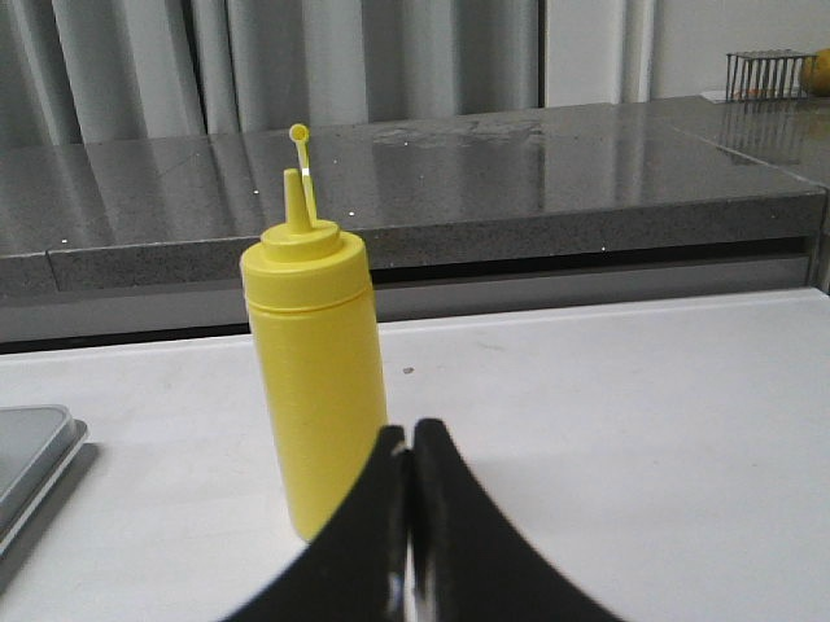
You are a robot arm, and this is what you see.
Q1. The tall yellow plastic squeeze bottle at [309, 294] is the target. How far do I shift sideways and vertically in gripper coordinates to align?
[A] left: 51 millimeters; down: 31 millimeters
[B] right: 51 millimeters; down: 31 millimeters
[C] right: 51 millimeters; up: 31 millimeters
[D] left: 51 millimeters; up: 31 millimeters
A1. [A] left: 51 millimeters; down: 31 millimeters

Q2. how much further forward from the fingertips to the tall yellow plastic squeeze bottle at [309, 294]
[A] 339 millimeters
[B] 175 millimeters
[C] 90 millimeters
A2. [B] 175 millimeters

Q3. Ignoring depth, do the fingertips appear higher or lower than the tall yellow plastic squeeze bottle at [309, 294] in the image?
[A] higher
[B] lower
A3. [B] lower

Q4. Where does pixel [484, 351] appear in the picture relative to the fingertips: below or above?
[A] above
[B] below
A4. [A] above

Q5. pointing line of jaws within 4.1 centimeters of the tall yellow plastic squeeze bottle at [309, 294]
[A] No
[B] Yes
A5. [A] No

